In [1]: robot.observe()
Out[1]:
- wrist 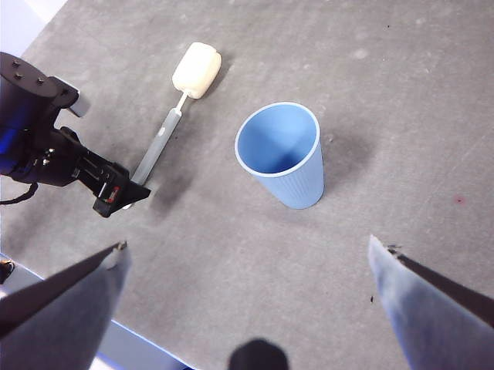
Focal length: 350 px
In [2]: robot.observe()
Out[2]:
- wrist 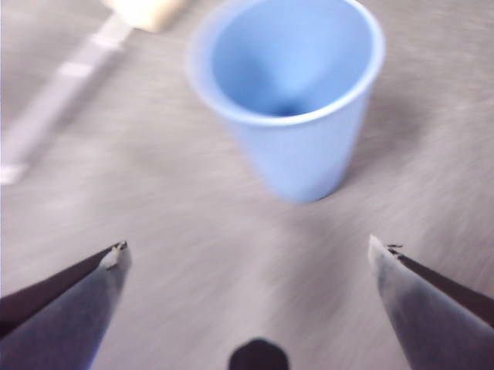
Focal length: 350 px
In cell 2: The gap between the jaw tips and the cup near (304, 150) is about 0.06 meters.
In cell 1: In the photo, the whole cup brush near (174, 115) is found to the left of the gripper.
